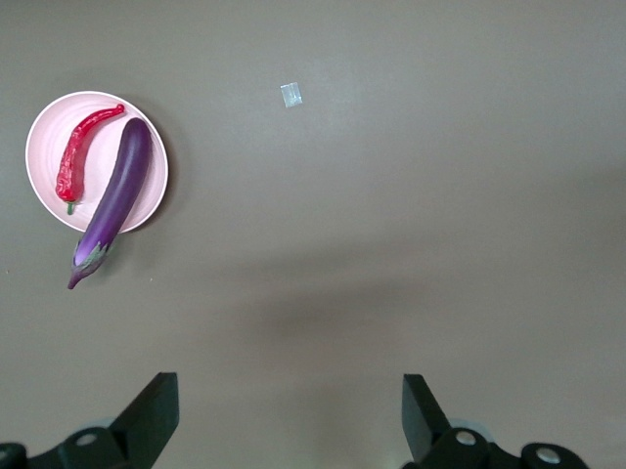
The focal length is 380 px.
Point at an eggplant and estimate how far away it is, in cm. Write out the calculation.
Location: (127, 180)
Edge pixels: (84, 276), (146, 124)
Apparent span = √((146 - 84)² + (276 - 124)²) = 164 px
Real span ≈ 22.8 cm
Distance from the camera = focal length · real span / apparent span = 380 · 22.8 / 164 = 52.8 cm
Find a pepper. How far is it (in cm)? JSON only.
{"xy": [70, 185], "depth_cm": 53.1}
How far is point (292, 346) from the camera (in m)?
0.60
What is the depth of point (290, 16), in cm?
50.7
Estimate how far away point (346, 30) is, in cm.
51.0
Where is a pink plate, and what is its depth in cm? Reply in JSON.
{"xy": [55, 122], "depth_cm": 53.0}
